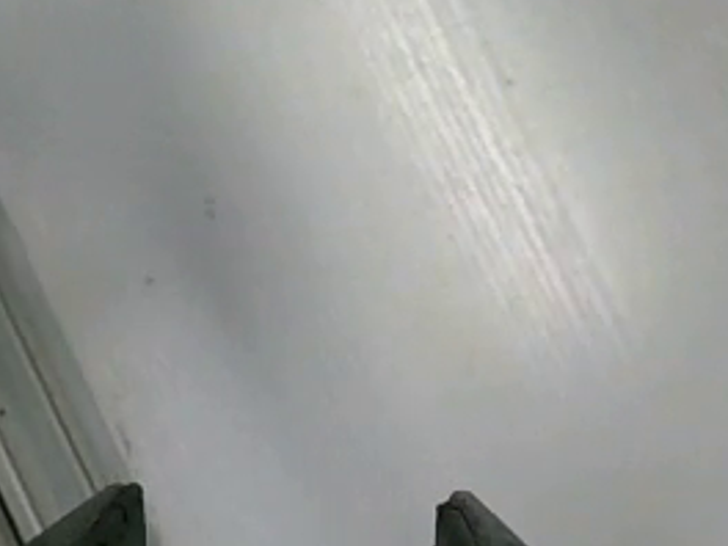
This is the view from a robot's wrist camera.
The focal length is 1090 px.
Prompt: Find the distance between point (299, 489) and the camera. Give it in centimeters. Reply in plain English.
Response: From where the picture was taken, point (299, 489) is about 43.3 cm away.

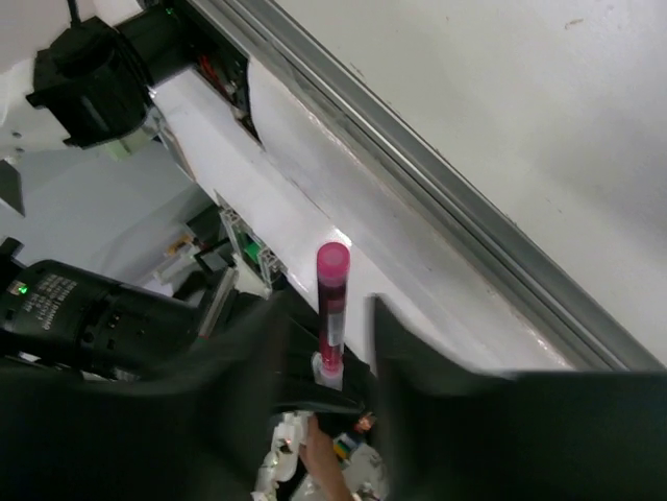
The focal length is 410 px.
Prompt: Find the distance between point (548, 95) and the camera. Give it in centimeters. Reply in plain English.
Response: From where the picture was taken, point (548, 95) is about 17.5 cm away.

